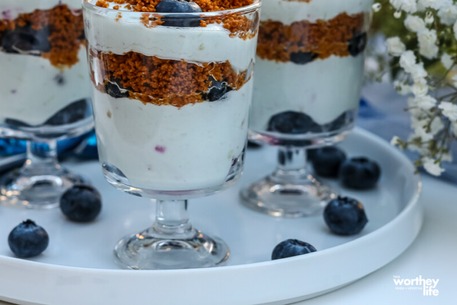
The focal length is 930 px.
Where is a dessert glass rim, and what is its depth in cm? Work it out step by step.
Pixel: (197, 13)
Opposite edges: (84, 8), (255, 10)
Size in pixels = sqrt((255 - 84)^2 + (10 - 8)^2) = 171 px
True size: about 6.3 cm
Depth = focal length * true size / size in pixels = 930 * 6.3 / 171 = 34.3 cm
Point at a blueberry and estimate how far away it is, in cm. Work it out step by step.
Pixel: (292, 123)
Opposite edges: (268, 121), (318, 126)
Size in pixels = sqrt((318 - 268)^2 + (126 - 121)^2) = 50 px
True size: about 2.2 cm
Depth = focal length * true size / size in pixels = 930 * 2.2 / 50 = 40.9 cm
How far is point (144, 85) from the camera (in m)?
0.34
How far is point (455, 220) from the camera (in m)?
0.40
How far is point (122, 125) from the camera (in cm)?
35.1
